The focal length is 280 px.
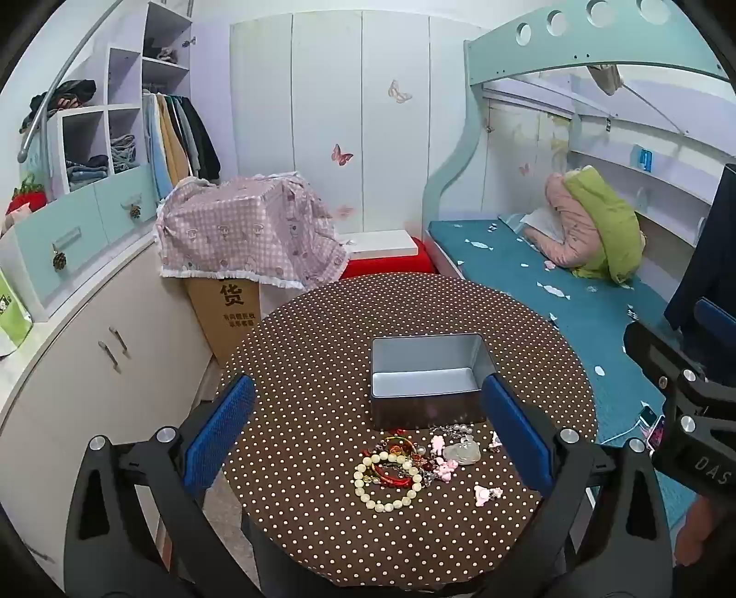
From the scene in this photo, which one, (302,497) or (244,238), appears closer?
(302,497)

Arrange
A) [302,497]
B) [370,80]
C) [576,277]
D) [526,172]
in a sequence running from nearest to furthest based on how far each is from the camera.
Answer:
[302,497] < [576,277] < [370,80] < [526,172]

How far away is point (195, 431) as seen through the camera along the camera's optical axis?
67 mm

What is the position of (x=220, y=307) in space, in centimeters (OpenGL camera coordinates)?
(-64.4, -4.7, -111.6)

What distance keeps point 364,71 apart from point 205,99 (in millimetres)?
905

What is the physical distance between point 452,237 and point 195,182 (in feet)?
4.551

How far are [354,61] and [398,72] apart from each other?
256 mm

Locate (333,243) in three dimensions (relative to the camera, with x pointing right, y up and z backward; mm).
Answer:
(-184, 280, -1467)

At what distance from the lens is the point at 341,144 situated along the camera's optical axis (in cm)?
144.8

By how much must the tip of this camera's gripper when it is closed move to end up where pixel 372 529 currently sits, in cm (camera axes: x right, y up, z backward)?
(0.5, -19.0, -7.4)

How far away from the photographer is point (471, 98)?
129.7cm

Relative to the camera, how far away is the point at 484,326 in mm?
458

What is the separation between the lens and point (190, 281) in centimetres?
103.3

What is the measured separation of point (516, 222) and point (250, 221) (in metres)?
1.545

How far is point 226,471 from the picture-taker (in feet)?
0.819

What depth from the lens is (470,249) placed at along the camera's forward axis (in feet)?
4.564

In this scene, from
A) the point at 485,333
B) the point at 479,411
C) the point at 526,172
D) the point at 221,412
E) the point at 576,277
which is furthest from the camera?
the point at 526,172

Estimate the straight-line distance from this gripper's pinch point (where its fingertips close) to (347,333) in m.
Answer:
0.334

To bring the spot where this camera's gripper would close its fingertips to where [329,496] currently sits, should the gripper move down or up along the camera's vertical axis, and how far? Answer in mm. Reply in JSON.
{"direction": "down", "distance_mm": 171}

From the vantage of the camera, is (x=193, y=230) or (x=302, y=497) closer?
(x=302, y=497)

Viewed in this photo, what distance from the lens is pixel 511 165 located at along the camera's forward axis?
5.100 ft

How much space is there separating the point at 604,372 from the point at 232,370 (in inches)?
39.39

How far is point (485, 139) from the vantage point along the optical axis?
146.2 centimetres

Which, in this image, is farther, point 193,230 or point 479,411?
point 193,230

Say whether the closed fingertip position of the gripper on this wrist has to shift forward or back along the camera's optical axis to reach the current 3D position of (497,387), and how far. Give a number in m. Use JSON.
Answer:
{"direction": "back", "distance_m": 0.034}

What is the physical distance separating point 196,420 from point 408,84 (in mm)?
1757

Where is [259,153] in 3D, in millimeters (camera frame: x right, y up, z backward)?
(-628, 827, -1403)
